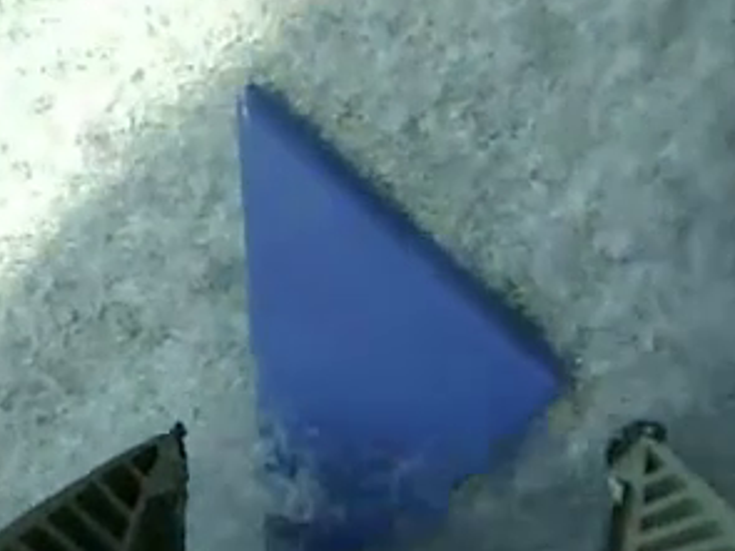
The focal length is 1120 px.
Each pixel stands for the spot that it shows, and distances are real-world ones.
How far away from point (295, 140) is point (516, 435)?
1.77 inches

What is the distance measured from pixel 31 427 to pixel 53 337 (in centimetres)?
1.3

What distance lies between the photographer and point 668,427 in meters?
0.139

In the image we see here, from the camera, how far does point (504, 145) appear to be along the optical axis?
129 mm

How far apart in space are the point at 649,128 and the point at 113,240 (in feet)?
0.204

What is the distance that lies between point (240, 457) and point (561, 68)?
6.0 centimetres

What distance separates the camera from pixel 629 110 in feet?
0.418

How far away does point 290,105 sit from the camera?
0.415 ft

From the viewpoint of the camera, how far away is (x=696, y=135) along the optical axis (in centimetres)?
12.9

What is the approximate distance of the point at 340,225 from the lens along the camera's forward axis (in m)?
0.127

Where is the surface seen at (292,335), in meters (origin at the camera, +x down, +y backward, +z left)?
(0.007, -0.133, 0.009)

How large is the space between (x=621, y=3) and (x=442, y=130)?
2.3 cm

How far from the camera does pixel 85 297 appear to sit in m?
0.133

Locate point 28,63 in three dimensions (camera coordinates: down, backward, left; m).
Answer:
(-0.024, -0.125, 0.038)

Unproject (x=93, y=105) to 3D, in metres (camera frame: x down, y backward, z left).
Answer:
(-0.019, -0.126, 0.031)

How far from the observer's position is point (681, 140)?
0.422 ft

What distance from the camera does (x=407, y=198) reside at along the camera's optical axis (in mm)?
130

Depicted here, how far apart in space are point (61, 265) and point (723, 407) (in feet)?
0.265
